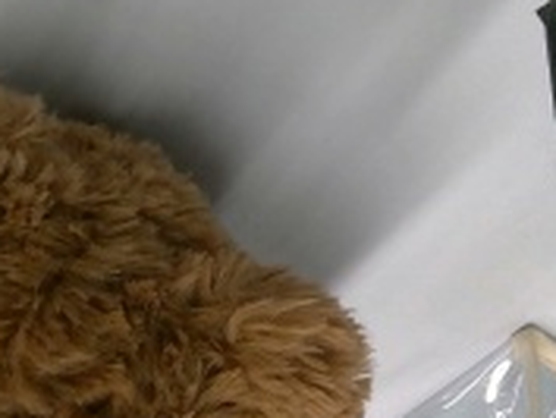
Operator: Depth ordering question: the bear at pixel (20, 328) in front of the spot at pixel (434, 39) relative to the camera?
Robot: yes
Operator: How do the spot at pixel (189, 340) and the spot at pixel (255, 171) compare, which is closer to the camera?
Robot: spot at pixel (189, 340)
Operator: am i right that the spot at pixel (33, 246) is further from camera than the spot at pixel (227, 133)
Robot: no
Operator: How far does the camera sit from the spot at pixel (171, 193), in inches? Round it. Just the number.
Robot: 7
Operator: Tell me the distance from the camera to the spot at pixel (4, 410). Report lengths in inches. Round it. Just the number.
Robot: 5
